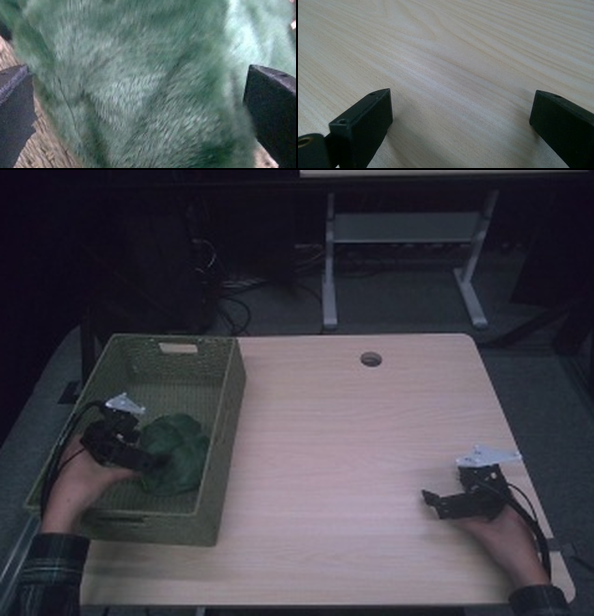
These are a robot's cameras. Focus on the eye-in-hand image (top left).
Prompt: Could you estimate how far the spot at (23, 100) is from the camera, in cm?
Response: The camera is 8.6 centimetres from the spot at (23, 100).

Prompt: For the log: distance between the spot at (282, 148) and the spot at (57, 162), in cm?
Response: I'd say 12.7 centimetres.

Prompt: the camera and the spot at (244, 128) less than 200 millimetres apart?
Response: yes

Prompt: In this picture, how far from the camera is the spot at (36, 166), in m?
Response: Around 0.164 metres.

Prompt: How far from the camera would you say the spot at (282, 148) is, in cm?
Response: Roughly 8.7 centimetres.

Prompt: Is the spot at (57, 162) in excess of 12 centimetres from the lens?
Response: yes

